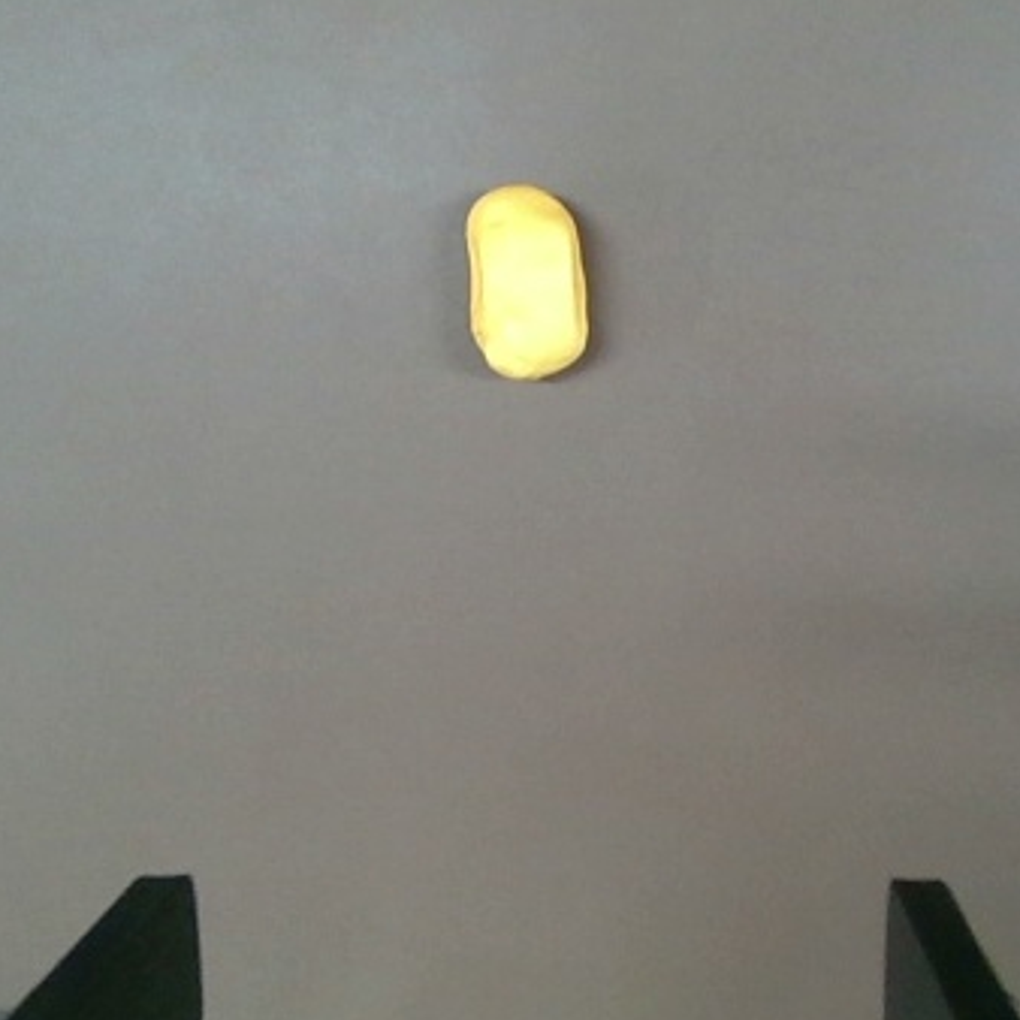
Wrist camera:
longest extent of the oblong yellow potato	9 centimeters.
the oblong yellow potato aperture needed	5 centimeters.
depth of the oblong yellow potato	54 centimeters.
